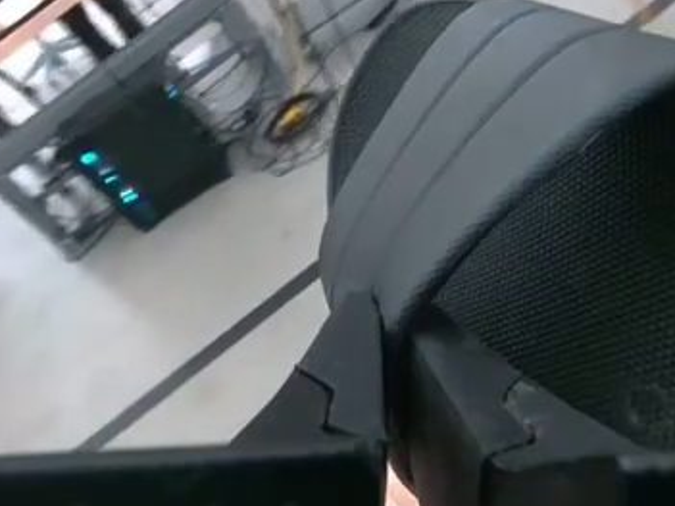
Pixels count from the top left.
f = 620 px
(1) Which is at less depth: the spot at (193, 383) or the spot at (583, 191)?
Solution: the spot at (583, 191)
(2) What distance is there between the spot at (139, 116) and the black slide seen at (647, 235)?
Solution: 227.8 centimeters
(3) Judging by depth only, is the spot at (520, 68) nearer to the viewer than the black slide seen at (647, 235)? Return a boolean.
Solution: true
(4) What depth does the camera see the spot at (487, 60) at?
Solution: 10.7 centimeters
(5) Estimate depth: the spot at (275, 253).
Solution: 201.1 centimeters
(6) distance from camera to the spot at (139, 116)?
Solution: 221.0 centimeters
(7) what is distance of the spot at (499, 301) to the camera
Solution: 13.6 centimeters
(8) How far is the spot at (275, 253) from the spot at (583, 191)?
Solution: 189.9 centimeters
